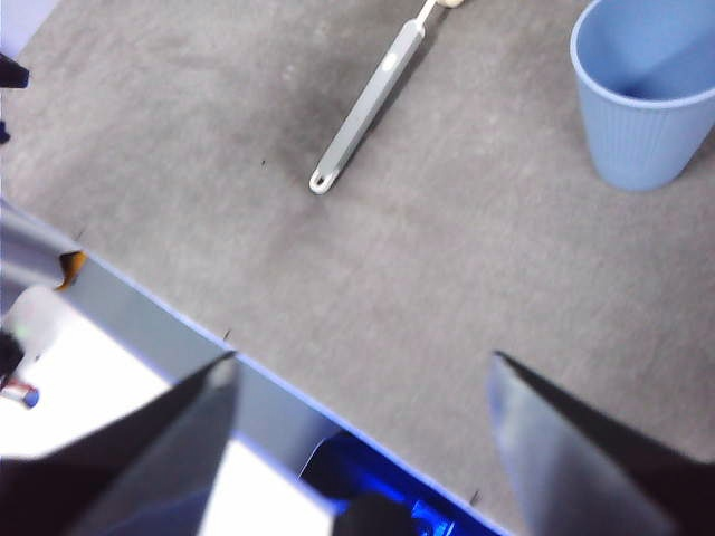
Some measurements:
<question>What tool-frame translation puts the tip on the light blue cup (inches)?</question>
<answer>right by 6.3 in, up by 3.2 in, forward by 8.0 in</answer>
